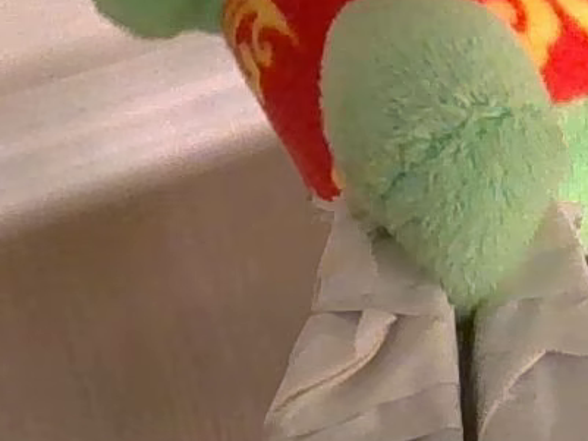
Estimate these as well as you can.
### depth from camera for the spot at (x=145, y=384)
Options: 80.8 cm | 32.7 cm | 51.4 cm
80.8 cm

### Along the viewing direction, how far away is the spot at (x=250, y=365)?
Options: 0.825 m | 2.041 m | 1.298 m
0.825 m

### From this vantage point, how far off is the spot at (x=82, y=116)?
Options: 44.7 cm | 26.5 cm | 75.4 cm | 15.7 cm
75.4 cm

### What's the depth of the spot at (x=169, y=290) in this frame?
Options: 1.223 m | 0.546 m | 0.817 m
0.817 m

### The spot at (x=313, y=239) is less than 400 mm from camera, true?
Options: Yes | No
No

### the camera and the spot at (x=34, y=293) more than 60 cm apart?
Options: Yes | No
Yes

